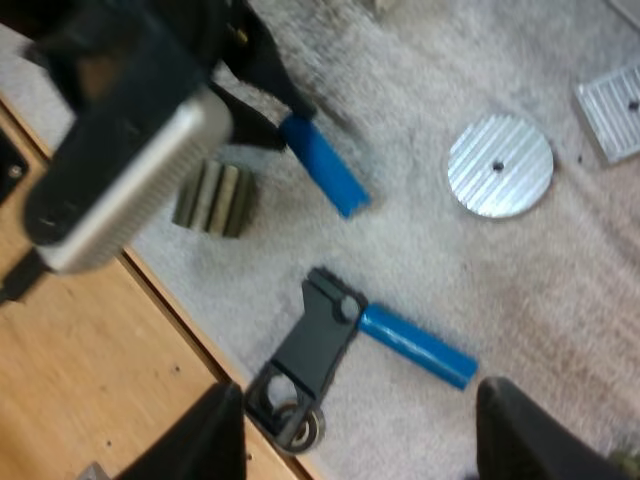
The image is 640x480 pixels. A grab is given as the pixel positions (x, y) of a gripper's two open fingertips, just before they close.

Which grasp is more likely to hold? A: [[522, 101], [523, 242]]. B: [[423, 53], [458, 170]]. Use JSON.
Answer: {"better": "A", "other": "finger_hits_object"}

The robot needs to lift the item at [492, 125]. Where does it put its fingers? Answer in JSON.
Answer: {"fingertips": [[432, 192], [573, 152]]}

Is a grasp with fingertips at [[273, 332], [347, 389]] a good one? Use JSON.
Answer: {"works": true}

